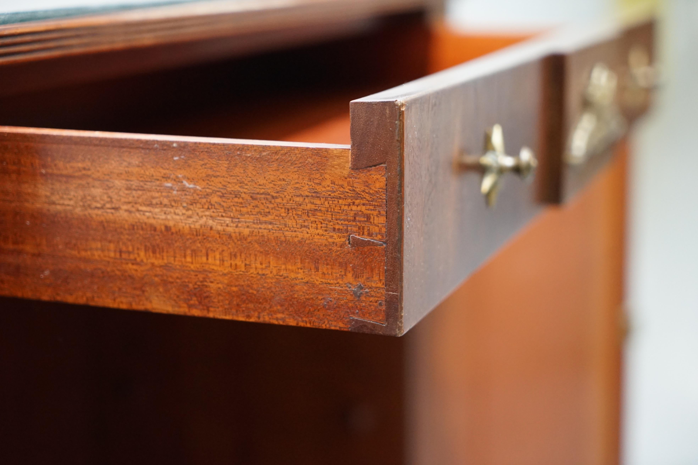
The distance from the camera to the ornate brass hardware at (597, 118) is 80.8 cm.
